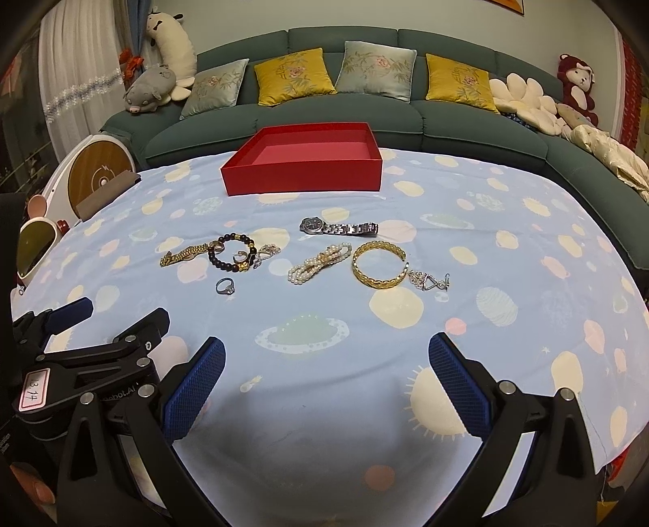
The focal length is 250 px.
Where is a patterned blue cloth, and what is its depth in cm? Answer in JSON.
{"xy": [327, 419], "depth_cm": 14.5}
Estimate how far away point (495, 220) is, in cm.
29.1
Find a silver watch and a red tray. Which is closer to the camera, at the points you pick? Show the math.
Silver watch: pixel (312, 226), depth ≈ 28.9 cm
Red tray: pixel (341, 145), depth ≈ 50.0 cm
Comparison: 28.9 < 50.0
Closer: silver watch
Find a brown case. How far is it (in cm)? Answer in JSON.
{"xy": [120, 183], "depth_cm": 48.8}
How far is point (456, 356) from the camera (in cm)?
8.4
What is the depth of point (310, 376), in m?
0.17
